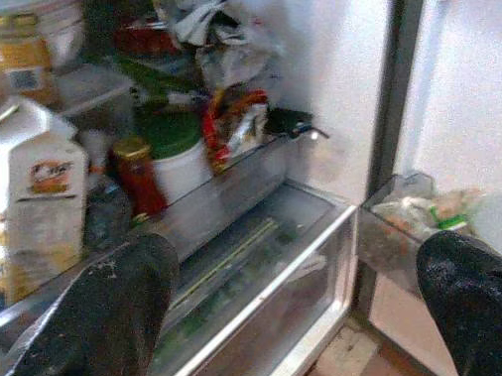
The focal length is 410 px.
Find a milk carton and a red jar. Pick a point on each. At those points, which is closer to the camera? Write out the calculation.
Milk carton: at (28, 209), depth ~ 38.3 cm
Red jar: at (138, 179), depth ~ 47.4 cm
Comparison: 38.3 < 47.4
Closer: milk carton
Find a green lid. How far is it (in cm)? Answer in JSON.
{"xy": [174, 133], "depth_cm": 50.5}
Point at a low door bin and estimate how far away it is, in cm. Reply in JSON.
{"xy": [412, 213], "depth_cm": 48.9}
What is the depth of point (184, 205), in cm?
54.2
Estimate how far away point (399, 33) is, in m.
0.462
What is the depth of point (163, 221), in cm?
52.1
